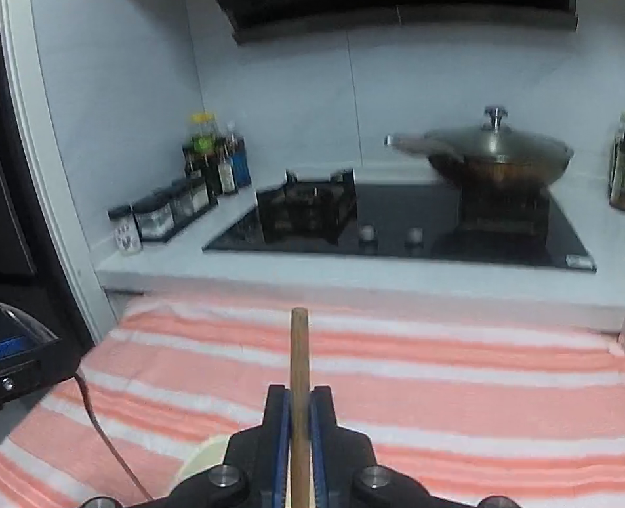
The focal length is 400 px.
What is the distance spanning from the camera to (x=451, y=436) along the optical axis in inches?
15.51

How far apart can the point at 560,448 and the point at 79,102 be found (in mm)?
1031

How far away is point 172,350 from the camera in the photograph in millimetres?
599

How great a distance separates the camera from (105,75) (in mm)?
792

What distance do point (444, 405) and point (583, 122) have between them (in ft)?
2.87

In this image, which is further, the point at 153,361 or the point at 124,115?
the point at 124,115

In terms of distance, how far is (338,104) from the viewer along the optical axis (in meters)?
1.06

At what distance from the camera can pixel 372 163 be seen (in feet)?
3.65

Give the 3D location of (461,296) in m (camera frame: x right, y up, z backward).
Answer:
(0.215, -0.058, -0.552)

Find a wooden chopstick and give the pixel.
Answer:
(299,361)

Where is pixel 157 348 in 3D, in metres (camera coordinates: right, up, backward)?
(-0.252, -0.152, -0.608)

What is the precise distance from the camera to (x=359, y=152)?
1.11 metres

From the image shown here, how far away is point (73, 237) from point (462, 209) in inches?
31.78

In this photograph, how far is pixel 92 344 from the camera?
83.9cm

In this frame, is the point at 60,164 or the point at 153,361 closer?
the point at 153,361

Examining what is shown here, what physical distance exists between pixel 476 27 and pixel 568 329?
0.77 meters

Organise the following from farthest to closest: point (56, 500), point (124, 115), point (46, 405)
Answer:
point (124, 115) > point (46, 405) > point (56, 500)

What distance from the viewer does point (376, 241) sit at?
0.74 meters
